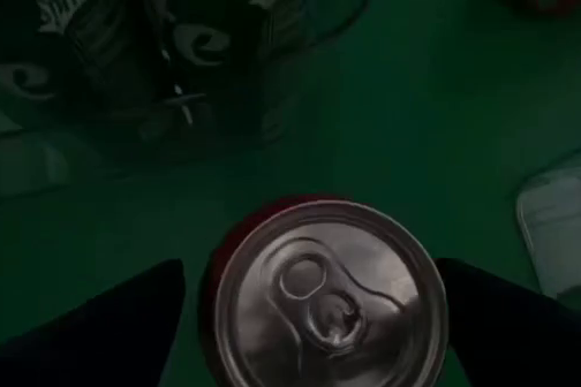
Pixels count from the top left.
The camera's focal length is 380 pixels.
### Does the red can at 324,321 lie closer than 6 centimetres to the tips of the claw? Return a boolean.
true

